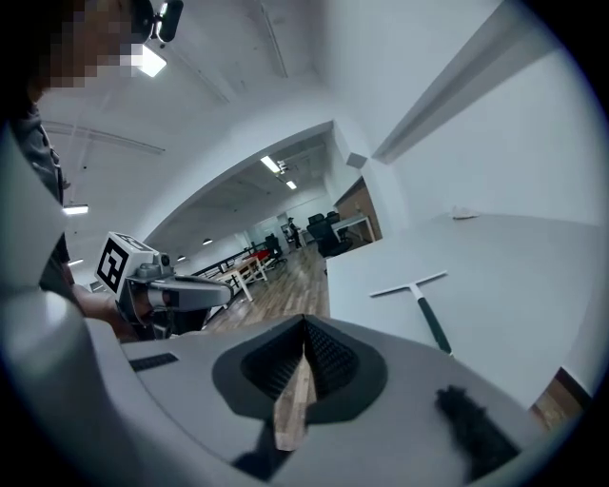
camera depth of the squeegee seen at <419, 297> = 298 millimetres.
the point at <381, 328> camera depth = 293 millimetres.
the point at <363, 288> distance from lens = 492 millimetres.
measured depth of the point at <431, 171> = 824 millimetres.
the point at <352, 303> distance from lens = 436 millimetres.
